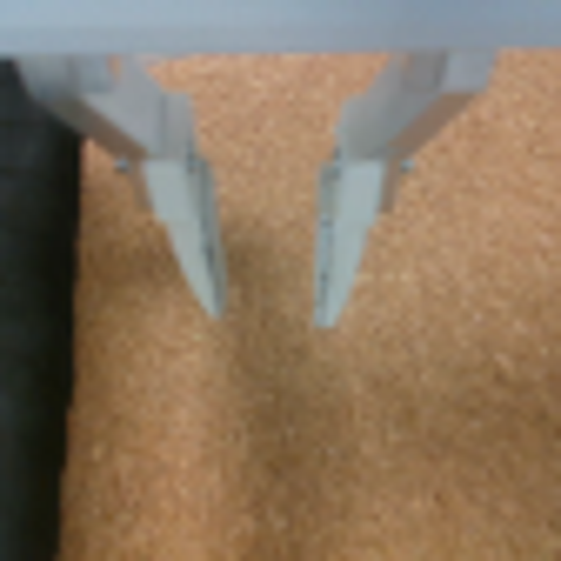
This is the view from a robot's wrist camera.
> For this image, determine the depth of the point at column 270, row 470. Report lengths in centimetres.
31cm
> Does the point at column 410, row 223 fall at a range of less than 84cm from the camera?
yes
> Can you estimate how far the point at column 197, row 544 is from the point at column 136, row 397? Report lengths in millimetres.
75mm
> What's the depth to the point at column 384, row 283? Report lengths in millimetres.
352mm
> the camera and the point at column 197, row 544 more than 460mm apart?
no
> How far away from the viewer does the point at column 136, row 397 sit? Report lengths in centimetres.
34cm
